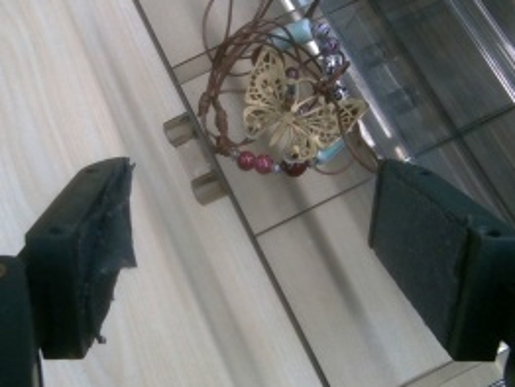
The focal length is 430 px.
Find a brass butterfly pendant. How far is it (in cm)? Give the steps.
Location: (305, 122)
Endpoints: (247, 86), (339, 138)
Size in pixels = sqrt((339 - 247)^2 + (138 - 86)^2) = 106 px
Real size: about 4.1 cm
Depth = focal length * real size / size in pixels = 430 * 4.1 / 106 = 16.6 cm
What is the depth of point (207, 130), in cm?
16.2
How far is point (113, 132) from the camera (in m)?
0.239
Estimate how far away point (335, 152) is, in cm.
16.3
